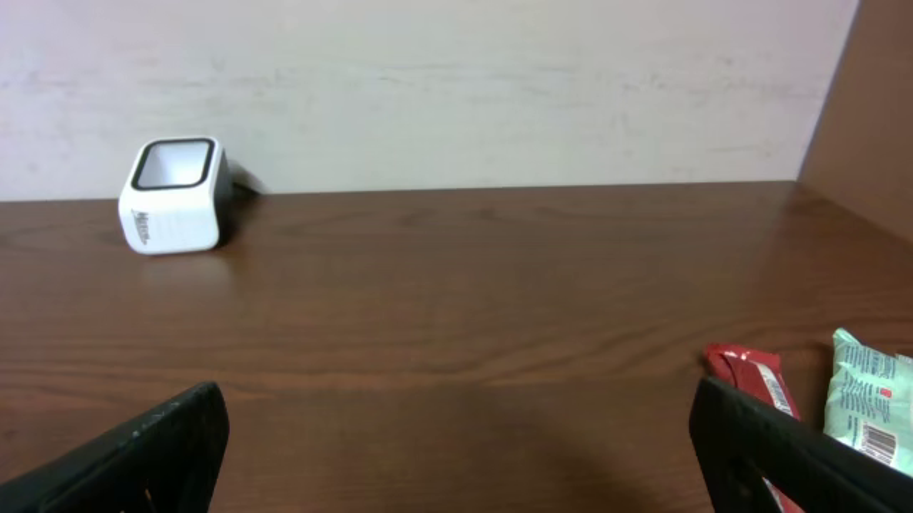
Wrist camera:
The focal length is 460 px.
* **the pale green packet L/R of the gripper:** right
* **the pale green packet forward distance from tips along the gripper's axis:** 5.6 inches
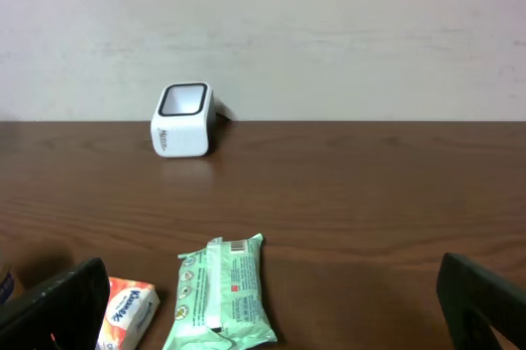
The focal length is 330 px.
* **the pale green packet L/R of the gripper:** left
* **the pale green packet forward distance from tips along the gripper's axis:** 3.7 inches
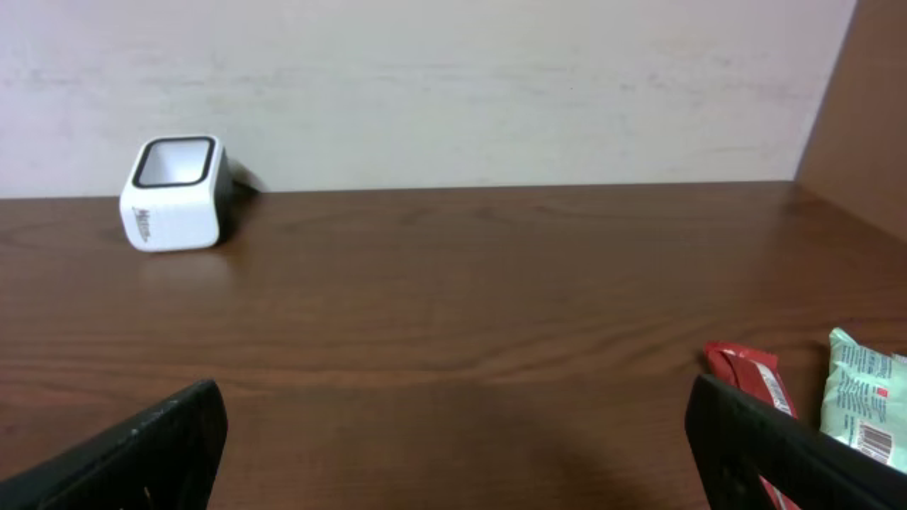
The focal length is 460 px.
* **the pale green packet L/R of the gripper:** right
* **the pale green packet forward distance from tips along the gripper's axis:** 5.8 inches
